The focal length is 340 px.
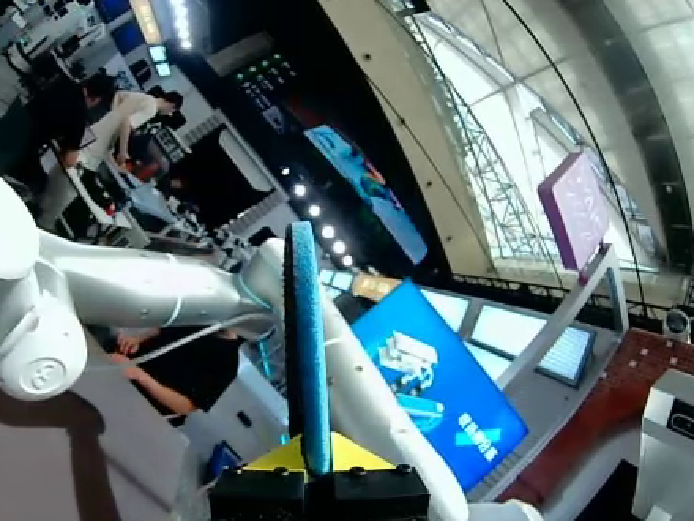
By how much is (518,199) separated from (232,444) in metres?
5.579

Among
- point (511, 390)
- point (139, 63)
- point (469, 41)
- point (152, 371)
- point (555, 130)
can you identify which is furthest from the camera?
point (139, 63)

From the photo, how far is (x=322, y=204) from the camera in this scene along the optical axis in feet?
21.320

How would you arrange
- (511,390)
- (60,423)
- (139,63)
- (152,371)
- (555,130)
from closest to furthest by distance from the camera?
(60,423)
(152,371)
(511,390)
(555,130)
(139,63)

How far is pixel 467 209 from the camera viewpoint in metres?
6.195

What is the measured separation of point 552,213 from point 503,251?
173.61 inches

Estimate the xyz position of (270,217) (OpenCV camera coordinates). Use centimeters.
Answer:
(-145.9, -85.7, 630.4)

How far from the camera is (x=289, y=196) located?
6.360 meters

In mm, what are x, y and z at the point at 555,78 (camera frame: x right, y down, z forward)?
(3082, -2795, 3670)

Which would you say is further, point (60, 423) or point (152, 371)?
point (152, 371)

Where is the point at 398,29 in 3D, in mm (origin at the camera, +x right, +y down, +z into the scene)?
(1009, -4317, 5057)

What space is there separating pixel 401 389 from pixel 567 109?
4.812 metres

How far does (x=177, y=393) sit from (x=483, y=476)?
1494 millimetres

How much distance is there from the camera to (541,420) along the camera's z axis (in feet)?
6.732

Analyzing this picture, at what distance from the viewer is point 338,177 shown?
253.95 inches

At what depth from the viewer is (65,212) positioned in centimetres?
207.3

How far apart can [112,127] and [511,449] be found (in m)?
3.321

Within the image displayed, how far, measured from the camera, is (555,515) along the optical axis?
1.312m

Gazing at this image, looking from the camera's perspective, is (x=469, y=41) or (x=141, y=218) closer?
(x=141, y=218)

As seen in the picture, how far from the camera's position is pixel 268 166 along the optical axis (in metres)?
6.173

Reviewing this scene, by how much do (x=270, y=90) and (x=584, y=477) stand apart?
7.226 meters

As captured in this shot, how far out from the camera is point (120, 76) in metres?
4.996

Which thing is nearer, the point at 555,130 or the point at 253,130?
the point at 555,130
